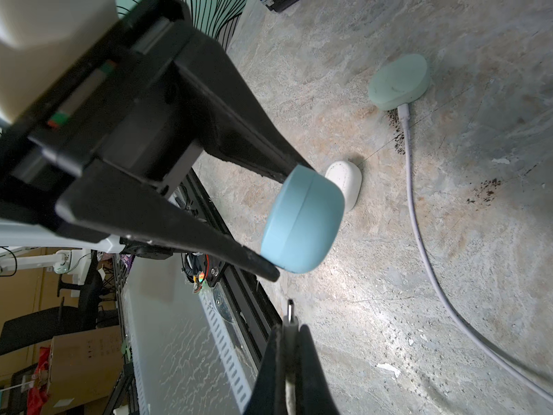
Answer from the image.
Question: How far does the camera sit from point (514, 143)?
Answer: That's 18.6 centimeters.

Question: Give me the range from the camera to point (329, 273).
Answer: Point (329, 273) sits about 28.6 centimeters away.

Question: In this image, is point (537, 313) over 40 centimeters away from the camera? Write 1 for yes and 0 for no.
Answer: 0

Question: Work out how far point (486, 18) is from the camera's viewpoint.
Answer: Point (486, 18) sits about 21.1 centimeters away.

